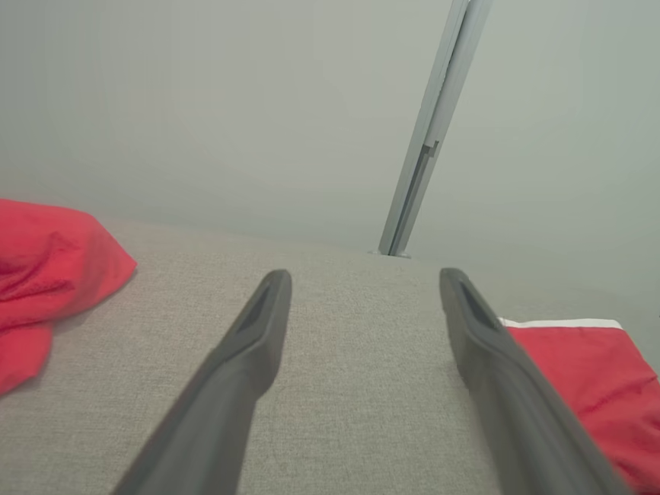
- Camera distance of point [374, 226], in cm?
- 79.1 centimetres
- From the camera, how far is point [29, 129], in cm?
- 61.5 centimetres
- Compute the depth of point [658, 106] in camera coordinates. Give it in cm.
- 74.9 centimetres
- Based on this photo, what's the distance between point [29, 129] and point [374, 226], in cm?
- 60.2 centimetres
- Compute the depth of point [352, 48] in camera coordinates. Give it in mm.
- 640 millimetres
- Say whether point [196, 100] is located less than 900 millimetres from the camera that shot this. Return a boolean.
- true
